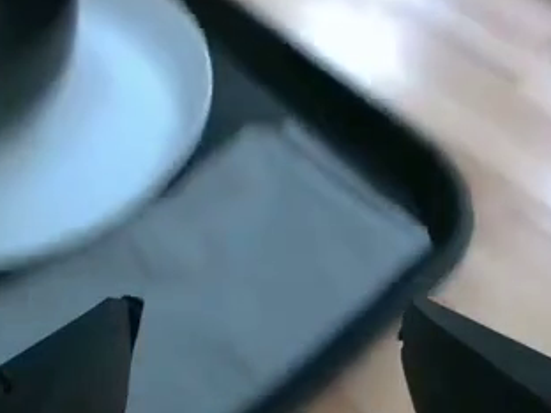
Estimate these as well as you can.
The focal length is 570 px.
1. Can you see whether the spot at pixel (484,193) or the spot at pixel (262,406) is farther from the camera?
spot at pixel (484,193)
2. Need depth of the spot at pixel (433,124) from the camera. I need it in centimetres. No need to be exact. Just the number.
39
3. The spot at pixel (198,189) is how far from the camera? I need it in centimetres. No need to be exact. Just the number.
31
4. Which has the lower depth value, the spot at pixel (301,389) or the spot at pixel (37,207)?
spot at pixel (301,389)
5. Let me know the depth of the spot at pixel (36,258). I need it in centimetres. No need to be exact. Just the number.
26
